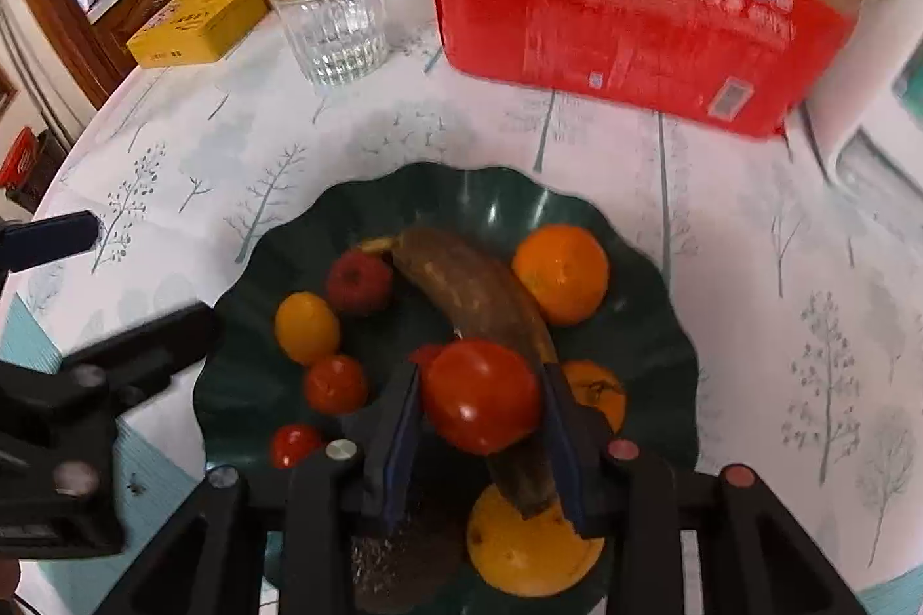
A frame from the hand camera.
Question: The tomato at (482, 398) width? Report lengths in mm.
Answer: 31 mm

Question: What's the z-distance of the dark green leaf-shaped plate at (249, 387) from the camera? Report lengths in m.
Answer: 0.17 m

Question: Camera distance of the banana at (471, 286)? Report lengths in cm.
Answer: 16 cm

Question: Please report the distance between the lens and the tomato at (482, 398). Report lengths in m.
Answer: 0.10 m

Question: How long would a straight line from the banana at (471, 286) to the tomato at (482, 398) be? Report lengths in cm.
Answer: 7 cm

